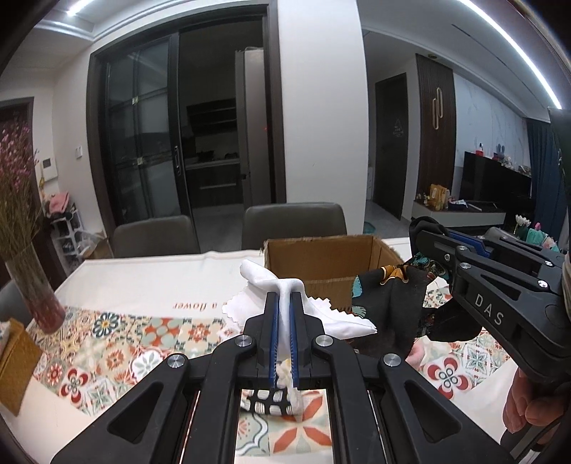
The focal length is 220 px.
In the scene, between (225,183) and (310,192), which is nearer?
(310,192)

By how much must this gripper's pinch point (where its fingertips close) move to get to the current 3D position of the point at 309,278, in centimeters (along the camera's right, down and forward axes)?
(5.8, 4.3, 33.7)

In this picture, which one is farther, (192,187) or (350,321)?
(192,187)

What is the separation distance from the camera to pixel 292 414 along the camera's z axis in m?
0.228

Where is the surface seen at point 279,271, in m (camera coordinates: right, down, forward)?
(-0.006, 0.058, 0.454)

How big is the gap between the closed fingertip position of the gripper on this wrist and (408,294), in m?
0.089

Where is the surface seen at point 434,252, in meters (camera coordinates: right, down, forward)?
(0.107, 0.007, 0.129)

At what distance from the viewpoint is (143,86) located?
1.068 meters

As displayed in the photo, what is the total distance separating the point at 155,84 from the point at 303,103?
1.098 metres

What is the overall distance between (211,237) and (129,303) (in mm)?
2071

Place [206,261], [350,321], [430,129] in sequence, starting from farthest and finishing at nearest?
[430,129] → [206,261] → [350,321]

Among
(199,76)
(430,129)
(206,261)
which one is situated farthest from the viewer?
(199,76)

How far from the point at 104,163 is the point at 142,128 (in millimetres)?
472

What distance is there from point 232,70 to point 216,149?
1.381 m

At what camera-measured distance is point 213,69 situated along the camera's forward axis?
2.460 m

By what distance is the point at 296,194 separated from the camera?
1474mm

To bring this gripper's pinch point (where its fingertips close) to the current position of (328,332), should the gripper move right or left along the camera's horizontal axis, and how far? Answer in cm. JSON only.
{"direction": "right", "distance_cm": 2.5}

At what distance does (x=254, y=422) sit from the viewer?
0.239 meters

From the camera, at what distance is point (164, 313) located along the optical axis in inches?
17.65

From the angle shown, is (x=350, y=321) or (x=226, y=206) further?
(x=226, y=206)

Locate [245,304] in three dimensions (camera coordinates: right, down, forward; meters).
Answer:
(-0.023, 0.038, 0.128)

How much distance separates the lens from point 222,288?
53.7cm

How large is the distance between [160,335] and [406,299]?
45.8 cm

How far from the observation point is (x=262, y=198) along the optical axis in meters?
1.647

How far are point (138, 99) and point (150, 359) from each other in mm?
1729

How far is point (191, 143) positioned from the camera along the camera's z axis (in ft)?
10.439

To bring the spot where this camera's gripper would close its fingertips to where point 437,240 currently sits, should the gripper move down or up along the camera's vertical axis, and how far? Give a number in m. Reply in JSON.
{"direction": "up", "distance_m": 0.036}
